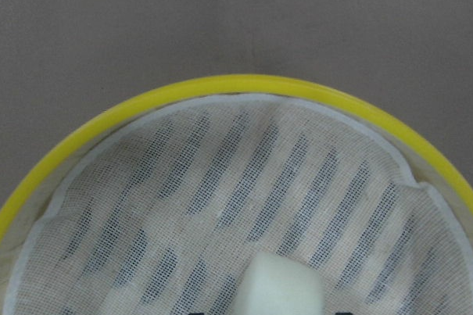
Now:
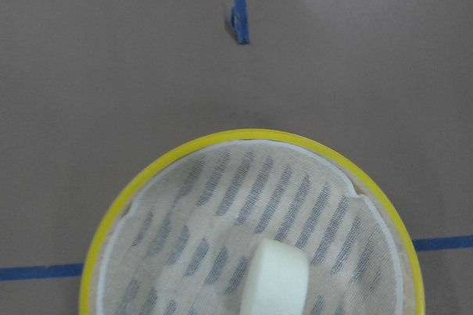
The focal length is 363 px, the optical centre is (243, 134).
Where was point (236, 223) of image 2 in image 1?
[219, 225]
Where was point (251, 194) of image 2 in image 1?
[242, 180]
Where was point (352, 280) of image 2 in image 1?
[401, 314]
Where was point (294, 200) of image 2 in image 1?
[311, 189]
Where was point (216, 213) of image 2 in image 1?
[187, 210]
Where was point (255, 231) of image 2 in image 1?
[248, 238]
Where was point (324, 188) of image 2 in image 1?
[361, 171]
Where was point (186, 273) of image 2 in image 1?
[142, 301]
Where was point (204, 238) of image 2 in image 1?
[169, 249]
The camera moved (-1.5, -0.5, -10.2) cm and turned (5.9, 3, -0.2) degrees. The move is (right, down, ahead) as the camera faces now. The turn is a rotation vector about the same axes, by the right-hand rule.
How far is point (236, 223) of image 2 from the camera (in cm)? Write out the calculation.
Match in image 1: (219, 225)
Lens distortion: small
Corrected for the turn = (219, 225) rotated by (-5.9, -3, 0.2) degrees = (198, 266)
Shift in y = 266 − 223 = 43 px
Pixels from centre = 266 − 134 = 132 px
Depth = (focal length × move down − pixels from centre × move ahead) ÷ shift = (363 × (-0.5) − 132 × (-10.2)) ÷ 43 = (-181.5 − (-1346.4)) ÷ 43 = 1164.9 ÷ 43 = 27.1 cm
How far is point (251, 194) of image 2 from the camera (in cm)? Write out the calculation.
Match in image 1: (242, 180)
Lens distortion: small
Corrected for the turn = (242, 180) rotated by (-5.9, -3, 0.2) degrees = (223, 219)
Shift in x = 223 − 251 = -28 px
Pixels from centre = 223 − 243 = -20 px
Depth = (focal length × move right − pixels from centre × move ahead) ÷ shift = (363 × (-1.5) − (-20) × (-10.2)) ÷ (-28) = (-544.5 − 204) ÷ (-28) = -748.5 ÷ (-28) = 26.7 cm
